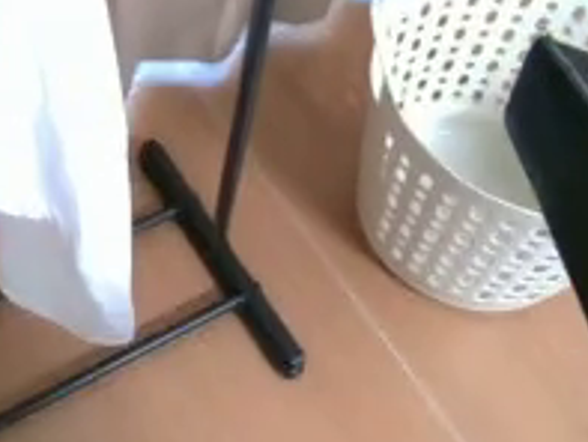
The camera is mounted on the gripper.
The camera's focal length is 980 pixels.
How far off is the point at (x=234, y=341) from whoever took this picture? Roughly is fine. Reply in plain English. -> That's 135 cm.
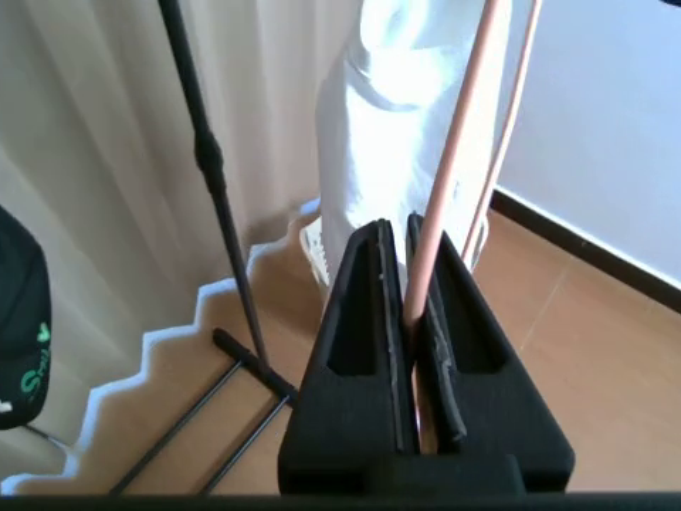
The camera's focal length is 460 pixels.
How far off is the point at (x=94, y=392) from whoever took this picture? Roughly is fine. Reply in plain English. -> That's 117 cm.
